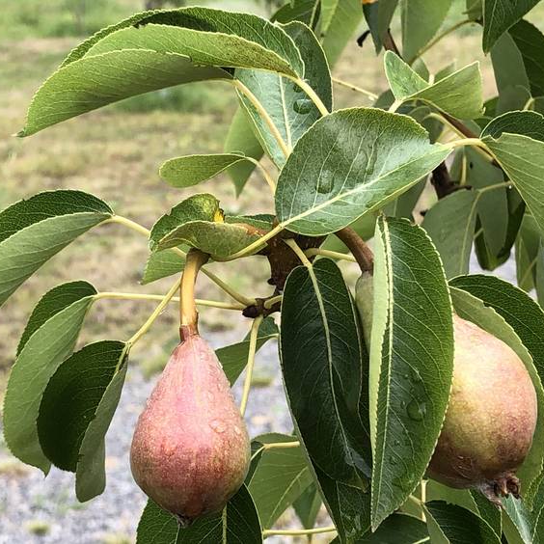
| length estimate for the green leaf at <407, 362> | 92 mm. |
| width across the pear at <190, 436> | 35 mm. |
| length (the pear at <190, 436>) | 60 mm. |
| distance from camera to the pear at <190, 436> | 406 mm. |
